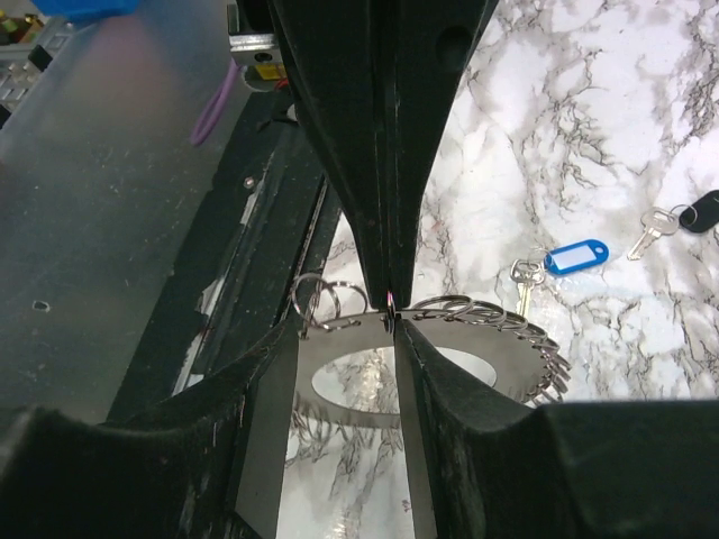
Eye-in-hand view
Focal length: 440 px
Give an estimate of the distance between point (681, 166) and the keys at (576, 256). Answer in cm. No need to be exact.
12 cm
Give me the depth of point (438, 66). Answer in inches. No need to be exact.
4 in
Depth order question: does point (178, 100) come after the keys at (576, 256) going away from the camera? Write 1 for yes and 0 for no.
1
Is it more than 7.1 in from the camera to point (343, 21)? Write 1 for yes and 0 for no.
0
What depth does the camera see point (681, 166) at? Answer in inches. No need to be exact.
14 in
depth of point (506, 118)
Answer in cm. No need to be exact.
42 cm
